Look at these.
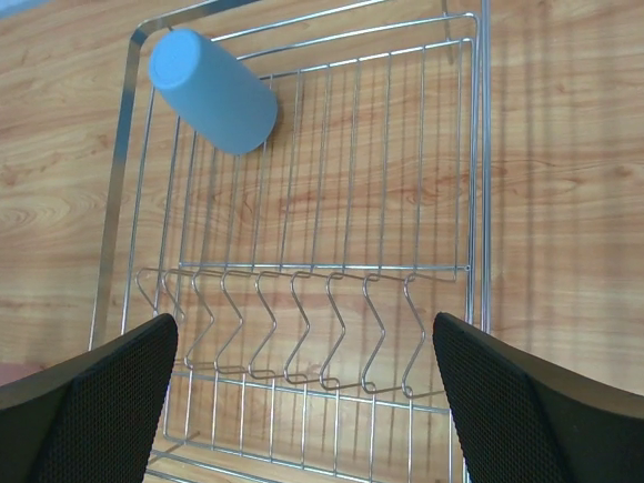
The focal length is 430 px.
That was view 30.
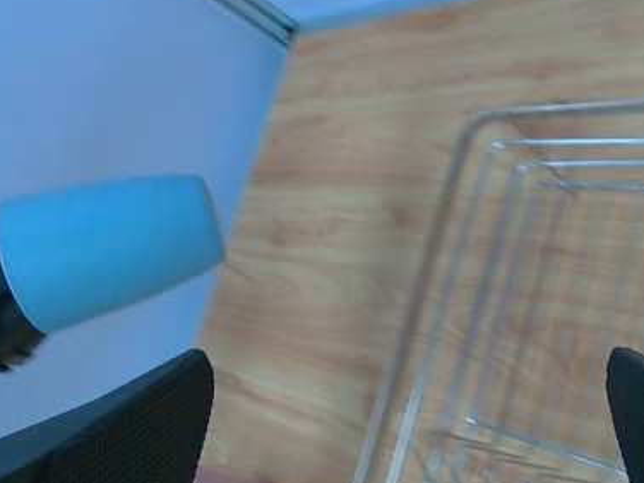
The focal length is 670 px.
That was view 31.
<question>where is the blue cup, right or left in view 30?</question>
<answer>left</answer>
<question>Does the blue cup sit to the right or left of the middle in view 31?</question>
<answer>left</answer>
